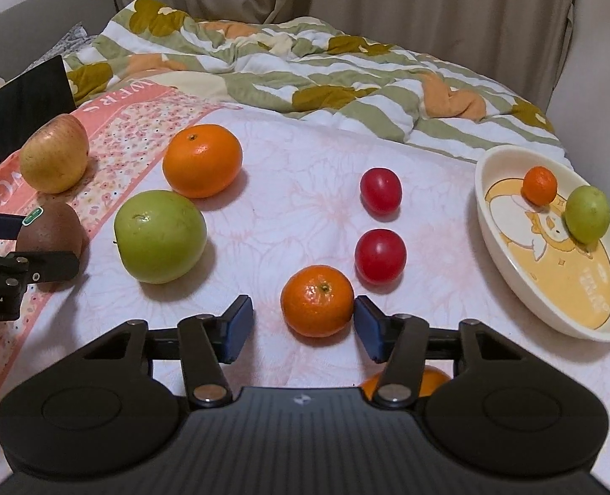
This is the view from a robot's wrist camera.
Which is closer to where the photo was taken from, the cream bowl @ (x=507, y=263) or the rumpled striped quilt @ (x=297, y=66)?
the cream bowl
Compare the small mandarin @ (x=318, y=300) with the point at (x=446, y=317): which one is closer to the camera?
the small mandarin @ (x=318, y=300)
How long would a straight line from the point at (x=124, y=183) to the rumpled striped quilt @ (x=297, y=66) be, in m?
0.738m
